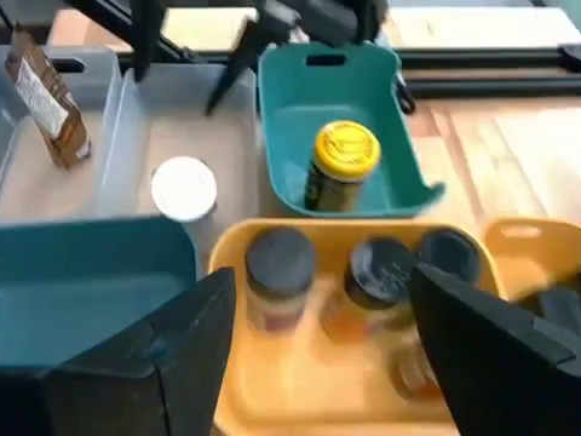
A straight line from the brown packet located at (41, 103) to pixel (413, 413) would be 39.8 centimeters long.
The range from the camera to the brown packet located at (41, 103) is 33.3 centimeters.
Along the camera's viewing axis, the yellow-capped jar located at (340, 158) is 29.3 centimeters out.
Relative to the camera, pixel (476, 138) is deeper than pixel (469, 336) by 38.1 centimeters.
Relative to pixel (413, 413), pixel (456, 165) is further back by 13.0 centimeters.
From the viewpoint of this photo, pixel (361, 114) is 45.7 centimeters away.
